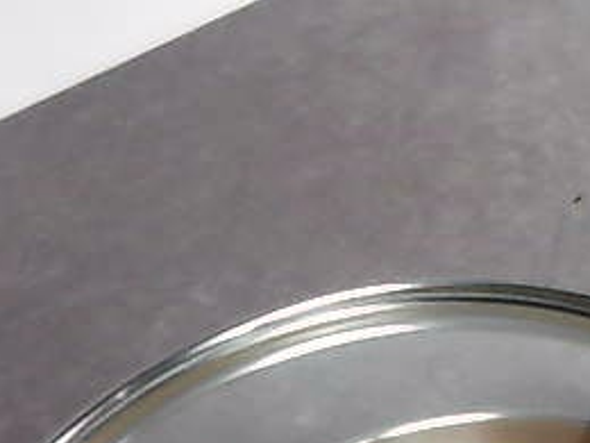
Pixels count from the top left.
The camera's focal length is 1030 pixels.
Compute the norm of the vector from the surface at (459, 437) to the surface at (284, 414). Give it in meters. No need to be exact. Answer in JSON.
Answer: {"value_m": 0.03}
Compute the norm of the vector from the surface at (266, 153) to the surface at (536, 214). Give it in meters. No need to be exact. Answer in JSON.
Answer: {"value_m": 0.15}
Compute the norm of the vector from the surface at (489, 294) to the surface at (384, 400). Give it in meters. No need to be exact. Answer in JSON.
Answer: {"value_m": 0.03}
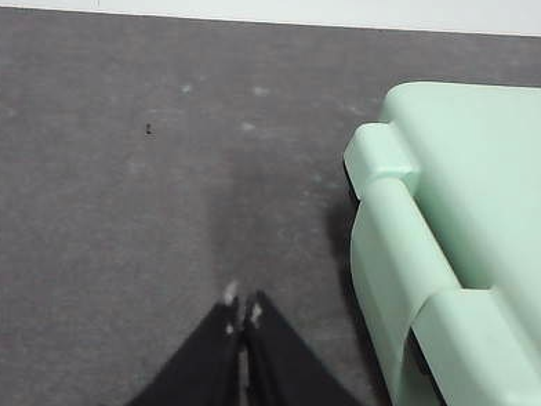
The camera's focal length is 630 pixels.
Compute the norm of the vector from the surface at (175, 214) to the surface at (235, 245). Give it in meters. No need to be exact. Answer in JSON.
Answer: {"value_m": 0.04}
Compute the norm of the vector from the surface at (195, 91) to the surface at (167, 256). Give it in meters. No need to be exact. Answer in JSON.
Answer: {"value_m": 0.22}
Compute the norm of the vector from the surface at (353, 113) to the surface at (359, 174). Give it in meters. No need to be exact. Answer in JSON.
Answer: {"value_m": 0.23}
